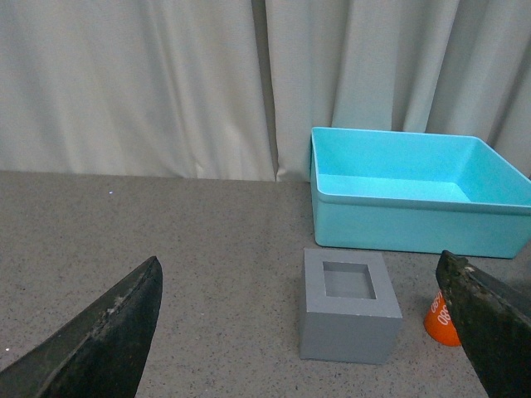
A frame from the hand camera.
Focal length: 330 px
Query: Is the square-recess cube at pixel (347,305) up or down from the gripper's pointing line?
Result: down
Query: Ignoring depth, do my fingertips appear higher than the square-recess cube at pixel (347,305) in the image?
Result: yes
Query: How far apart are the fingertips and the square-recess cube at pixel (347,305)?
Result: roughly 24.2 centimetres
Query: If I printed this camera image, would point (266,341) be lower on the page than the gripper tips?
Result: yes
